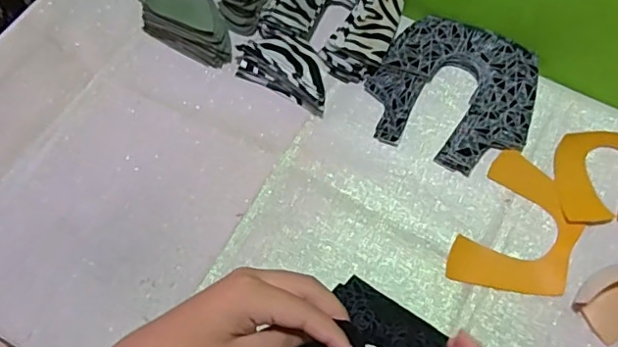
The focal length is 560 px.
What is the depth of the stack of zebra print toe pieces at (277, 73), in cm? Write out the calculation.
Opposite edges: (235, 45), (325, 89)
True size ≈ 12.4 cm
Size in the image = √((325 − 235)² + (89 − 45)²) = 100 px
Distance = focal length × true size / size in the image = 560 × 12.4 / 100 = 69.4 cm
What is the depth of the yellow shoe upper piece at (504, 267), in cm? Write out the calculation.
Opposite edges: (517, 151), (475, 284)
True size ≈ 15.6 cm
Size in the image = √((517 − 475)² + (284 − 151)²) = 139 px
Distance = focal length × true size / size in the image = 560 × 15.6 / 139 = 62.8 cm
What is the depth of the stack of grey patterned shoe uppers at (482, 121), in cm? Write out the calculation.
Opposite edges: (367, 79), (526, 143)
True size ≈ 21.1 cm
Size in the image = √((526 − 367)² + (143 − 79)²) = 171 px
Distance = focal length × true size / size in the image = 560 × 21.1 / 171 = 69.1 cm
